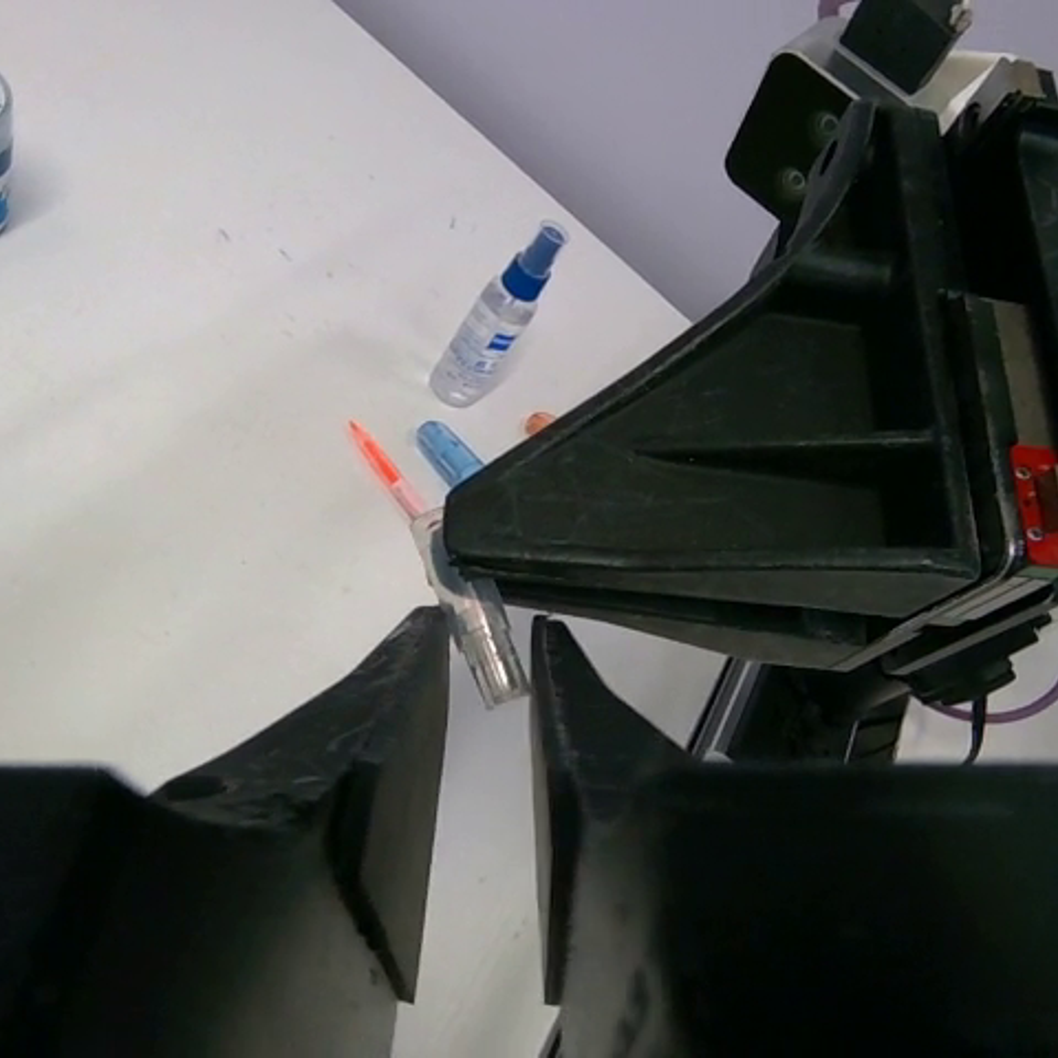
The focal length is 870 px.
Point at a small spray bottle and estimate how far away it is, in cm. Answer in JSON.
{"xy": [468, 373], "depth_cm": 50.9}
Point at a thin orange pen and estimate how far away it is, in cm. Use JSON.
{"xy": [371, 450], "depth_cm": 48.1}
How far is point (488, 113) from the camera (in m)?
0.74
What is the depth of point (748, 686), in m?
0.52
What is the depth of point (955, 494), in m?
0.13
